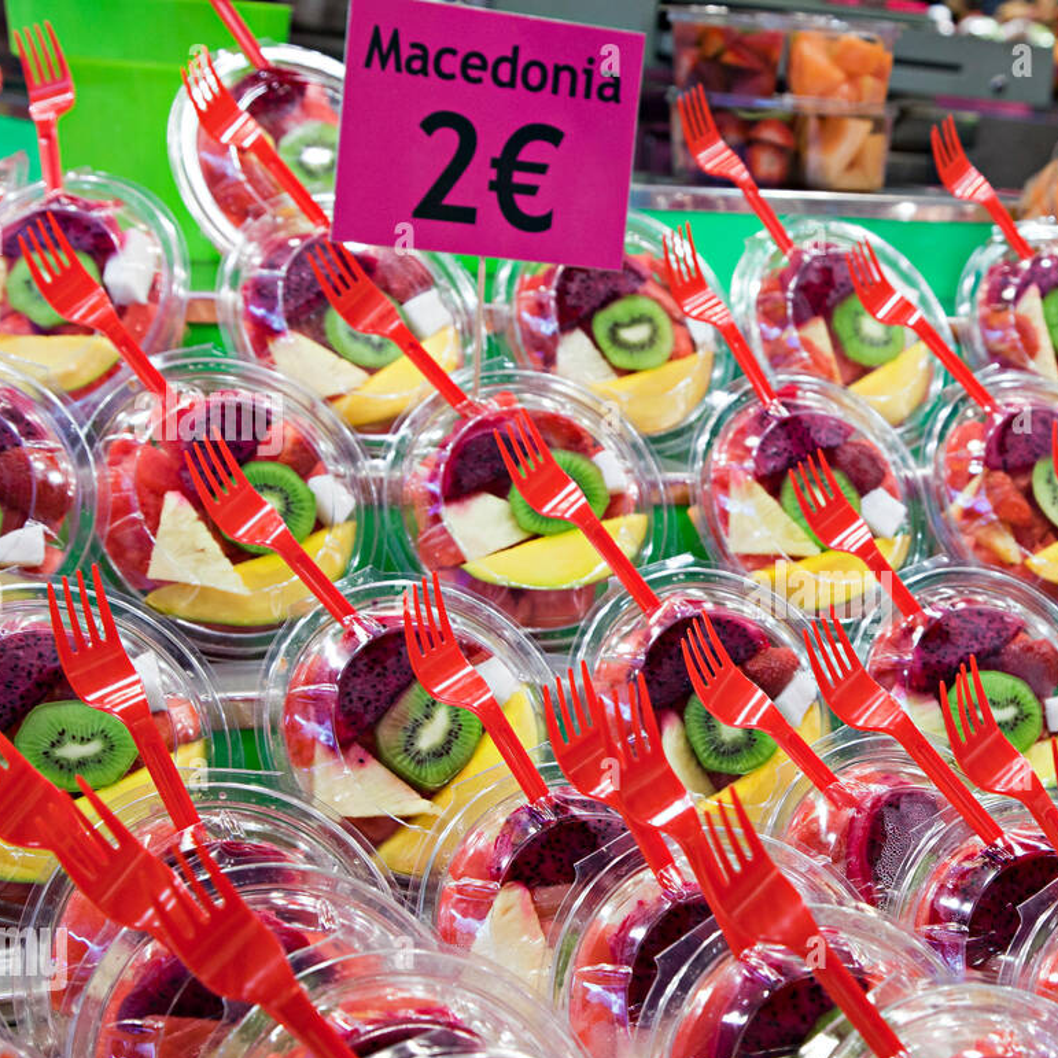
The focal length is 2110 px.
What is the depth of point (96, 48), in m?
1.067
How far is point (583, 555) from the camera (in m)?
0.920
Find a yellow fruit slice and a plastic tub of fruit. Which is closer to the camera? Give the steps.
Yellow fruit slice: pixel (44, 862), depth ≈ 74.2 cm
Plastic tub of fruit: pixel (501, 522), depth ≈ 91.5 cm
Comparison: 74.2 < 91.5
Answer: yellow fruit slice
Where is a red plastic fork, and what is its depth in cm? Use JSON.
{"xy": [789, 925], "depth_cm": 66.4}
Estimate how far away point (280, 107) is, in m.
1.061
